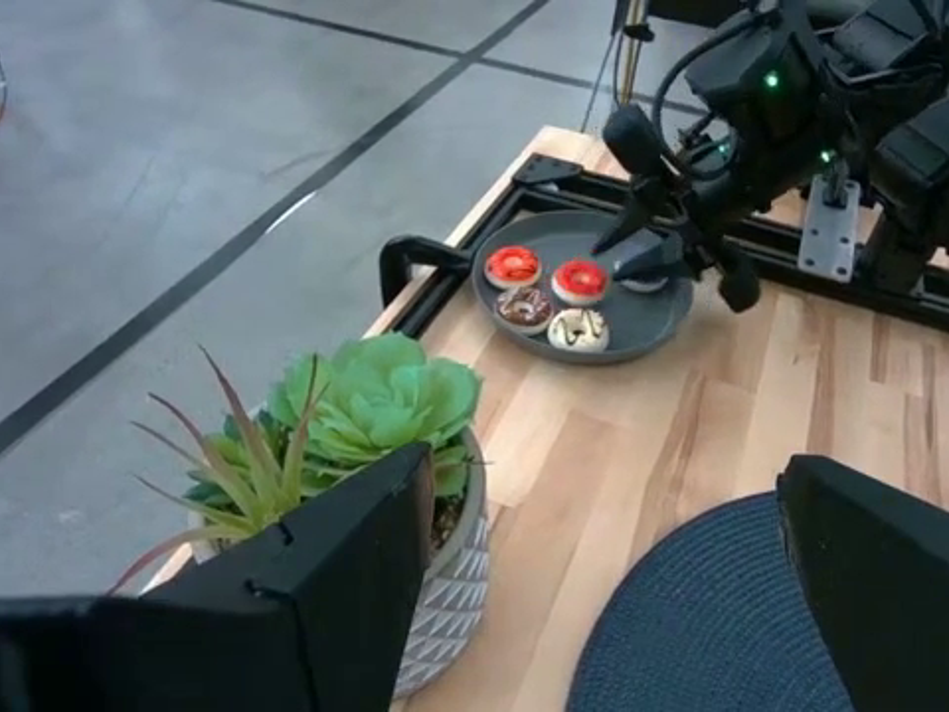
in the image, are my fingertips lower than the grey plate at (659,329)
Yes.
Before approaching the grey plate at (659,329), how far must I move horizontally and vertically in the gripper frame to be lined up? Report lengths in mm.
Right: 78mm, then down: 105mm.
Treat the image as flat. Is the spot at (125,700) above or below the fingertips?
Below.
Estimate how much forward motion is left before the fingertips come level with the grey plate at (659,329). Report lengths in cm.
43.0cm.
